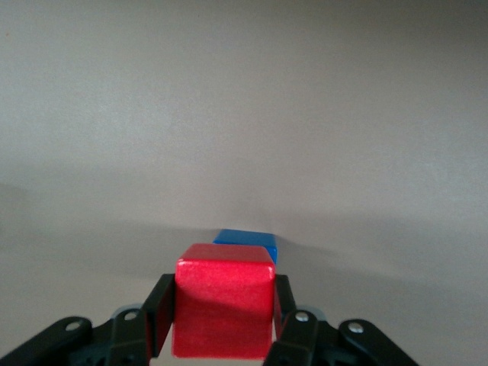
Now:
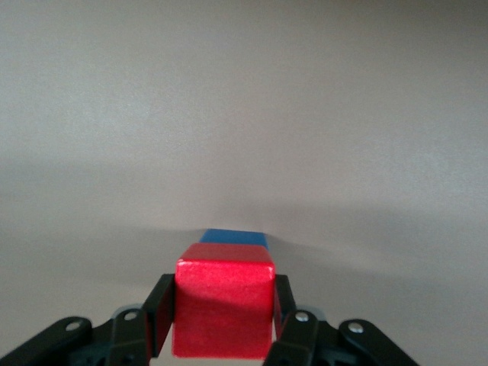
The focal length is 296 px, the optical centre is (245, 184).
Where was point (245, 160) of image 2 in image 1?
[257, 166]
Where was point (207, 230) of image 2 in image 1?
[221, 230]
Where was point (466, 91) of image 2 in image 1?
[464, 105]
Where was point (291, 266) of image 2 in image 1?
[299, 266]
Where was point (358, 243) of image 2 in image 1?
[362, 246]
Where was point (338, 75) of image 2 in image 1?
[345, 89]
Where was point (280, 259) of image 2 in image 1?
[289, 259]
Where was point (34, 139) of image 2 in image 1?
[64, 143]
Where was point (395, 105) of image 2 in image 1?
[397, 118]
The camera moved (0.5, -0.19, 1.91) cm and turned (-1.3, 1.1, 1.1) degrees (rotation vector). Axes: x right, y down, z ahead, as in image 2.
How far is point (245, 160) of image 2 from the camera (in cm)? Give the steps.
Match in image 1: (257, 166)
Lens distortion: small
Without the rotation = (257, 166) rotated by (1.3, -1.1, -1.1) degrees = (251, 159)
Shift in x = 251 - 245 = 6 px, too small to triangulate
Estimated depth: about 23.8 cm
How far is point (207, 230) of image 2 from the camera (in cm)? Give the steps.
Match in image 1: (221, 230)
Lens distortion: small
Without the rotation = (221, 230) rotated by (1.3, -1.1, -1.1) degrees = (216, 224)
Shift in x = 216 - 207 = 9 px, too small to triangulate
Estimated depth: about 23.8 cm
